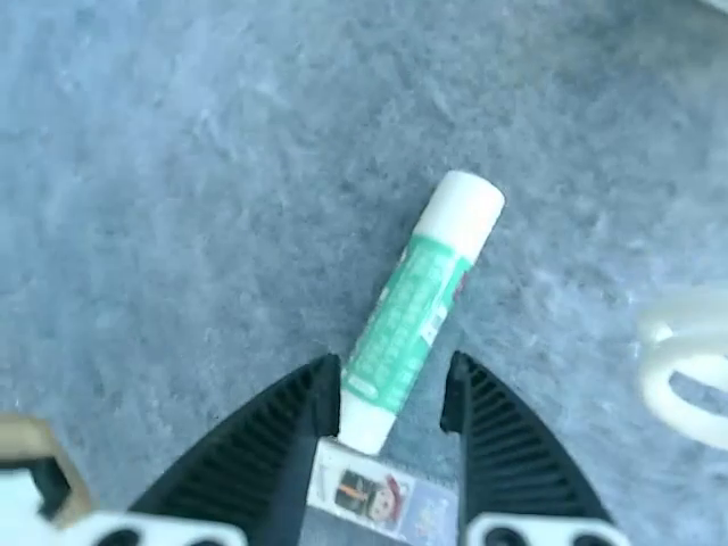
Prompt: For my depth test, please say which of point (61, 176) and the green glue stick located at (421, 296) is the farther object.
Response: point (61, 176)

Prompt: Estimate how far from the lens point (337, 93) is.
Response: 17.0 cm

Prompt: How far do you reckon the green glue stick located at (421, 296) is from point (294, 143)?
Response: 7.0 cm

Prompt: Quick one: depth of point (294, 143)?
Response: 16.9 cm

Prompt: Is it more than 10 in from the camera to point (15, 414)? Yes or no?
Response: no

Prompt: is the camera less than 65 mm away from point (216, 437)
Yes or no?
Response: no

